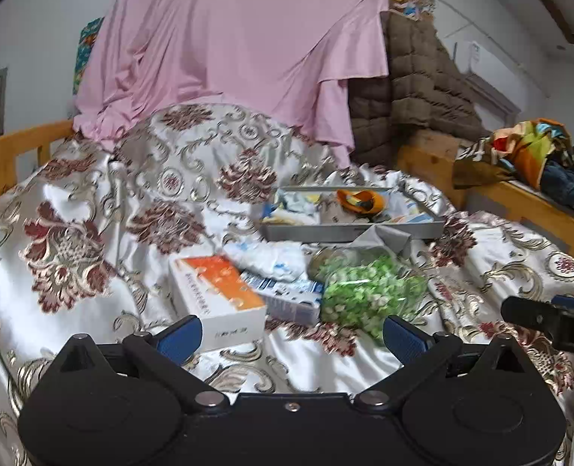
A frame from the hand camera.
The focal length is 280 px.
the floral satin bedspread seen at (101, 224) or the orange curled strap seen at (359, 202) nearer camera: the floral satin bedspread
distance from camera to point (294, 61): 1.066 metres
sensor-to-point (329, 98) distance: 0.881 metres
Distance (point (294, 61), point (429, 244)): 0.984 metres
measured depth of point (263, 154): 0.741 metres
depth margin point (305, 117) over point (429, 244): 0.559 metres
